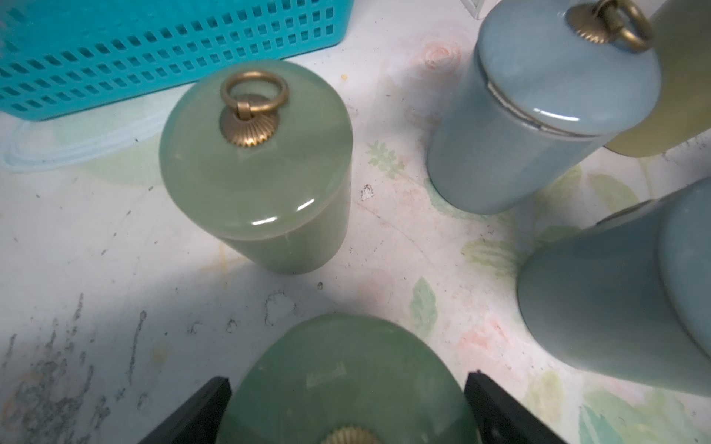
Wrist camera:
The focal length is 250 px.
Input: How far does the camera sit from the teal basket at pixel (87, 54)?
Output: about 6.6 in
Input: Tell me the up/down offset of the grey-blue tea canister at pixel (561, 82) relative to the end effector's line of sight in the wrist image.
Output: 3.7 in up
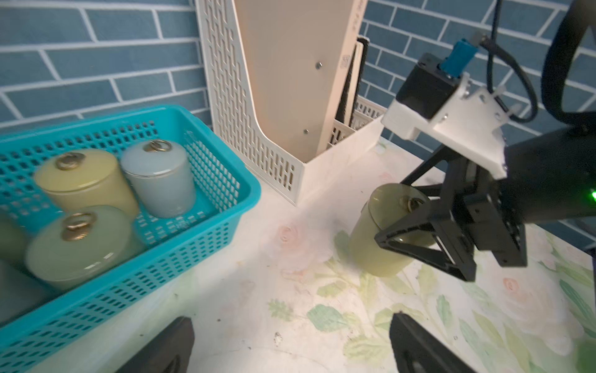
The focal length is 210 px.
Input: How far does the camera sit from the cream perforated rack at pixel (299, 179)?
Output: about 13.6 in
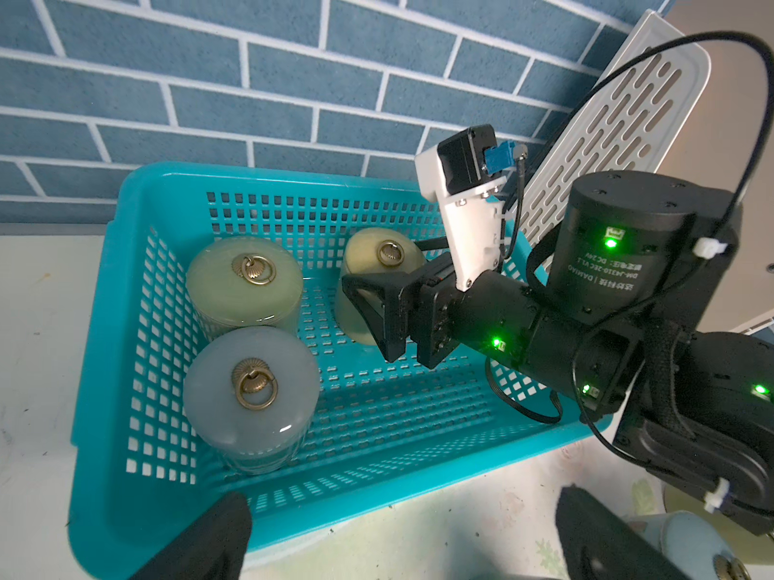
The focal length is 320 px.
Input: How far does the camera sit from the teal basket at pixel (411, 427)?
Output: about 12.4 in
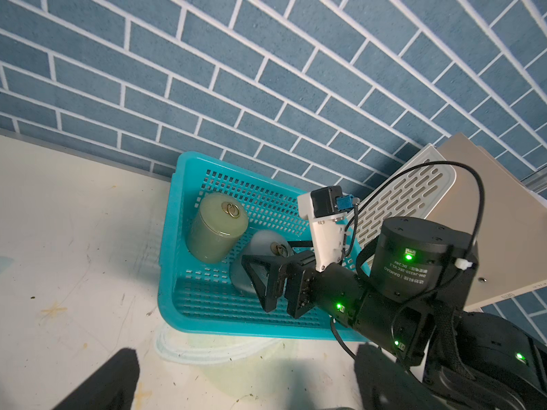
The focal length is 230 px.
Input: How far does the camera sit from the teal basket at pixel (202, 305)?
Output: about 13.7 in
